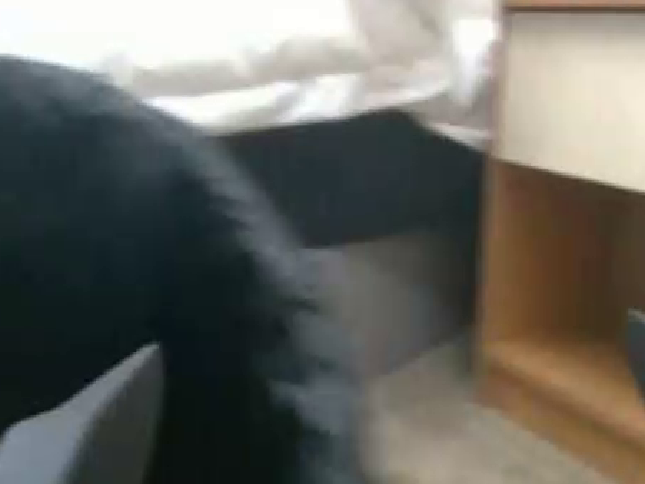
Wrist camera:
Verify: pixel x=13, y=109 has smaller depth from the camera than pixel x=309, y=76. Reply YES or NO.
YES
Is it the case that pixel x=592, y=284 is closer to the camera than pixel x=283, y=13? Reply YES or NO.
NO
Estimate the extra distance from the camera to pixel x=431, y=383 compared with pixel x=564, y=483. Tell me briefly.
Roughly 9.1 inches.
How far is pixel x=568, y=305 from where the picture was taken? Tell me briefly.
That's 42.5 inches.
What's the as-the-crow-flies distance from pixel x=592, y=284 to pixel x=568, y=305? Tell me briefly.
It's about 2.3 inches.
